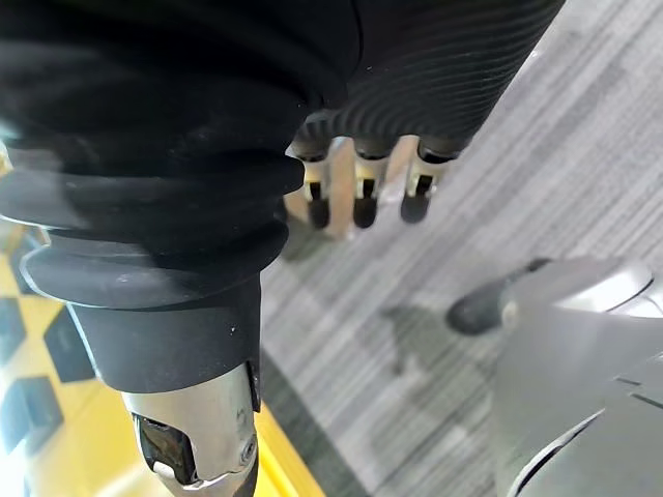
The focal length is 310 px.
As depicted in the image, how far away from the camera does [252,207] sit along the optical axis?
64 mm

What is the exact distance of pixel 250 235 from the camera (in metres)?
0.069

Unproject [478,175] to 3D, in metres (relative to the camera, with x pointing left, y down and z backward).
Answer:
(-0.270, -0.149, -0.548)

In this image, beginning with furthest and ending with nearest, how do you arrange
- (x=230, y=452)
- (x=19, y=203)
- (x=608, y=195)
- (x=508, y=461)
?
(x=608, y=195)
(x=508, y=461)
(x=230, y=452)
(x=19, y=203)

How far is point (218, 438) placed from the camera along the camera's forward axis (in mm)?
85

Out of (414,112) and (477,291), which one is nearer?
(414,112)

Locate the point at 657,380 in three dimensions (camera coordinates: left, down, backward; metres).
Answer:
(-0.177, 0.063, -0.162)

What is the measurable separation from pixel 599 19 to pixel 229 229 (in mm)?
766

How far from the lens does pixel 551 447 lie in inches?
6.56

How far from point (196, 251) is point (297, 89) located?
1.46 inches

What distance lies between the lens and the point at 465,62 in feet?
0.239

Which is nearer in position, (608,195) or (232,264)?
(232,264)

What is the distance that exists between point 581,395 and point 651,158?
19.87 inches

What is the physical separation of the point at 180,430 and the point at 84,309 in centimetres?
3.8

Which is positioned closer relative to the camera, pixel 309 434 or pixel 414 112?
pixel 414 112

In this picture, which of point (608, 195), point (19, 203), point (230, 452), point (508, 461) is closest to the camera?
point (19, 203)

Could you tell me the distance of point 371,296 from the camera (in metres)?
0.586

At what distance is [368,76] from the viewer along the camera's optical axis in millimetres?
75

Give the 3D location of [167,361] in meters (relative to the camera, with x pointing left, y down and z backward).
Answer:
(0.035, 0.023, -0.071)

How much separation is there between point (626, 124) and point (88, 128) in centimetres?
70.0

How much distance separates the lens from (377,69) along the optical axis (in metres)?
0.073

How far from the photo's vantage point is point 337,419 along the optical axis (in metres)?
0.583

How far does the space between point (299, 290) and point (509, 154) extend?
447 millimetres
